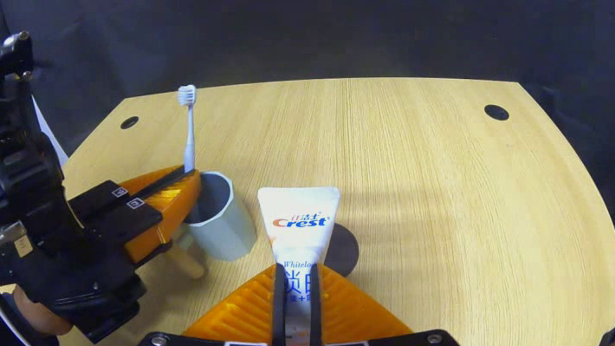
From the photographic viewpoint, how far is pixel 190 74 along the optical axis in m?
0.63

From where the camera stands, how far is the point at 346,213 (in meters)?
0.34

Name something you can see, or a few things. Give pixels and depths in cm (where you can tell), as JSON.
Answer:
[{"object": "pale blue cup", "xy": [221, 226], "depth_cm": 25.4}, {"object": "white-and-blue plastic toothbrush", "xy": [190, 151]}, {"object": "white toothpaste tube", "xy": [297, 226], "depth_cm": 15.8}, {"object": "wooden bench", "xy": [429, 196], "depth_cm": 34.0}]

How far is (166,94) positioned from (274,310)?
28.30 inches

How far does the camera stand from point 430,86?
1.727 feet

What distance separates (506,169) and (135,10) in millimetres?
849

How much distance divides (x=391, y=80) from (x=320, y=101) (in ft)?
0.56

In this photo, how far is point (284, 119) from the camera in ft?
1.67

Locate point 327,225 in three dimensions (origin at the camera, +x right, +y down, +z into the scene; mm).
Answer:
(12, 34, 157)

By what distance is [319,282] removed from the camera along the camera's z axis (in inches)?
4.93

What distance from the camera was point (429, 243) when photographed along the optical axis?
11.60 inches

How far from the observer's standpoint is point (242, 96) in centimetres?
59.0

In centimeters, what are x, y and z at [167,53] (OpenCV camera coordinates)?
(-35.0, -33.6, 57.6)

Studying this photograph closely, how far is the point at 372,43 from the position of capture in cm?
50.1

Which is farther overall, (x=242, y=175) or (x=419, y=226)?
(x=242, y=175)

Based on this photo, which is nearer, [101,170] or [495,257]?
[495,257]

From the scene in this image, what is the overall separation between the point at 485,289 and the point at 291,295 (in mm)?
251
